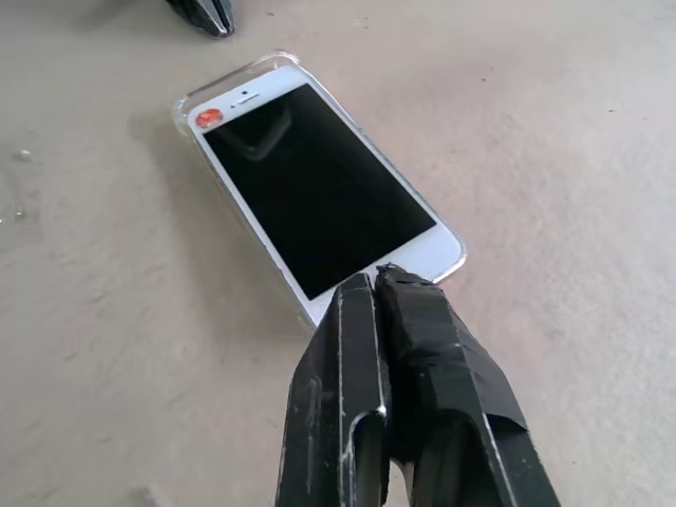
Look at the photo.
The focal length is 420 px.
Q: camera distance: the surface at (147, 244) less than the surface at (628, 40)?
A: Yes
Q: Please compute the straight-line distance between the surface at (628, 40) and the surface at (658, 405). Reply in plain English.
A: Roughly 169 millimeters in a straight line.
Q: Which of these two is further from the camera: the surface at (630, 416), the surface at (198, 118)? Reply in plain English.
A: I think the surface at (198, 118).
